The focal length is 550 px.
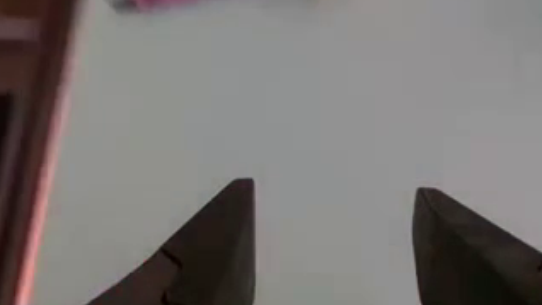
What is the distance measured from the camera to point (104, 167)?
24.8cm

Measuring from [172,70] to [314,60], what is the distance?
6.4 centimetres

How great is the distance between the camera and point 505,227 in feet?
0.758

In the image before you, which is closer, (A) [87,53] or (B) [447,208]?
(B) [447,208]

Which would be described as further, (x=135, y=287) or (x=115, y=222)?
(x=115, y=222)

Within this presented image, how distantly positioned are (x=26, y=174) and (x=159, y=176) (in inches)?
2.38

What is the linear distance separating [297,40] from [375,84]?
41 millimetres

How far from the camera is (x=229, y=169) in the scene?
0.800 ft

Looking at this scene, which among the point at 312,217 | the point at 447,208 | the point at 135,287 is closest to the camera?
the point at 135,287

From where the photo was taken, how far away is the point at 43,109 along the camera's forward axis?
0.254m

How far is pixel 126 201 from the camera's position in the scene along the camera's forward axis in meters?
0.246

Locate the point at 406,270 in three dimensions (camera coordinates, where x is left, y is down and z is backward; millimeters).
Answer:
(-57, 49, -232)

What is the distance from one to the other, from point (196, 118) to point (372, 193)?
8.4 cm

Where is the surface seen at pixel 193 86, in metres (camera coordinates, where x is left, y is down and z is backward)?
(0.035, -0.030, -0.250)

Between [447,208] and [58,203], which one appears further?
[58,203]

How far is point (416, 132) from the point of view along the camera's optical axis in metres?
0.239

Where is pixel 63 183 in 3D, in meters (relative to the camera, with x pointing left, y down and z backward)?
(0.091, 0.013, -0.249)

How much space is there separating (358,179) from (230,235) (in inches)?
6.40

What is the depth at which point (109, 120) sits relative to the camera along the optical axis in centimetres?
25.0

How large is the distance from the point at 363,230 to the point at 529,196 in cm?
7.1

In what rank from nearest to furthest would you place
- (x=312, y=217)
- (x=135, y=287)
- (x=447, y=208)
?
1. (x=135, y=287)
2. (x=447, y=208)
3. (x=312, y=217)

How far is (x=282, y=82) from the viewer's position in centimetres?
24.7

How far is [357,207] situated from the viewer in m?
0.237
